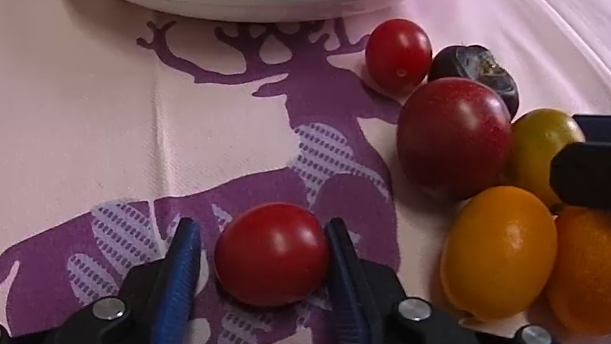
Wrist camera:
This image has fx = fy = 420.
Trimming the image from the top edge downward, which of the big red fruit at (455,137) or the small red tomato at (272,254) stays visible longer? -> The small red tomato.
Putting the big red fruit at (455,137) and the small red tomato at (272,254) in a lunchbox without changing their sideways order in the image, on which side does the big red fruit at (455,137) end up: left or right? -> Right.
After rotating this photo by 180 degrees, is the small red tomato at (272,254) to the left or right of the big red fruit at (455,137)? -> Right.
